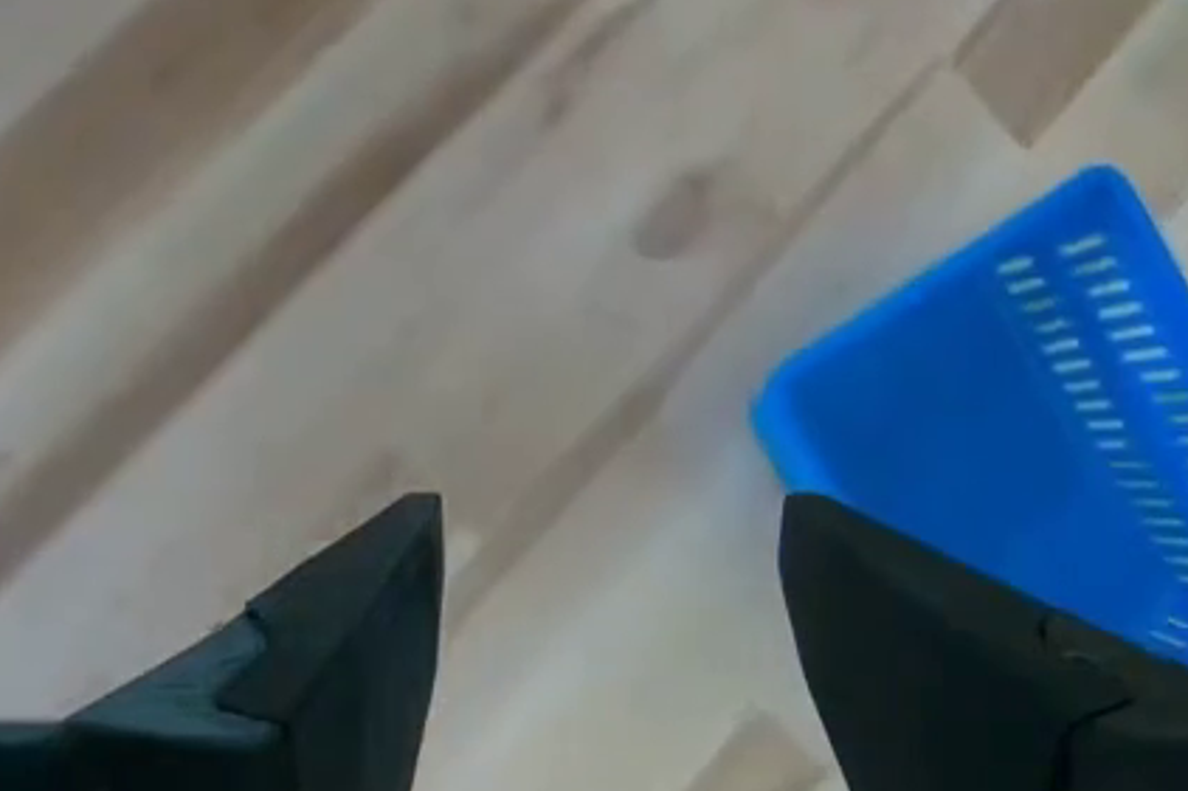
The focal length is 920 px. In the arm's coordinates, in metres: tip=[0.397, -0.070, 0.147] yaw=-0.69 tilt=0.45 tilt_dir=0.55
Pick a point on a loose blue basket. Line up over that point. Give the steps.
Loose blue basket: pixel (1102, 432)
Spot straight below the gripper: (499, 484)
Gap right in the image ~ 0.187 m
Gap up in the image ~ 0.014 m
Image right, in the arm's axes = (cos(yaw), sin(yaw)) = (cos(-0.69), sin(-0.69)) = (0.771, -0.637)
Image up, in the arm's axes = (-sin(yaw), cos(yaw)) = (0.637, 0.771)
Move = gap right * image right + gap up * image up = 0.187 * (0.771, -0.637) + 0.014 * (0.637, 0.771) = (0.153, -0.108) m
Goal = tip + move = (0.397, -0.070) + (0.153, -0.108) = (0.550, -0.178) m
Distance to move = sqrt(0.153**2 + (-0.108)**2) = 0.187 m
Lined up before the move (within 0.02 m)? 0.187 >= 0.02, so no
